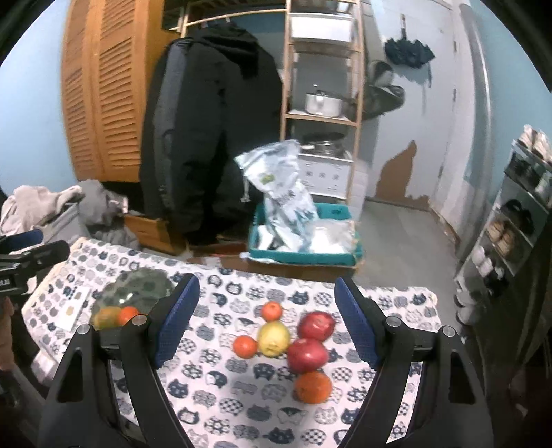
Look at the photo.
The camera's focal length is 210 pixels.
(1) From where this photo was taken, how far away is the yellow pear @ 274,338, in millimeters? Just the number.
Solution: 334
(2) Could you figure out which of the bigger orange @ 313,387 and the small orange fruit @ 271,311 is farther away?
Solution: small orange fruit
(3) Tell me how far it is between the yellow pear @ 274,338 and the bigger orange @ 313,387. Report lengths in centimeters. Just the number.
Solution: 11
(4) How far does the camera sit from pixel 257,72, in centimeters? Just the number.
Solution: 73
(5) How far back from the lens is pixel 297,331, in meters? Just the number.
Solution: 0.38
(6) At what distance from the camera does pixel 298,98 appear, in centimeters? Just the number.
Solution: 93
